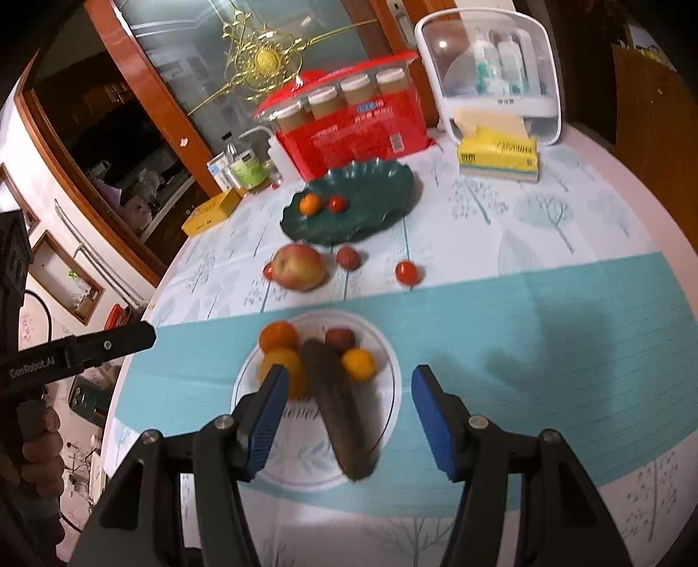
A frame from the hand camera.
Input: More than 39 mm wide: is that true of the red-yellow apple at 296,264? (yes/no)
Output: yes
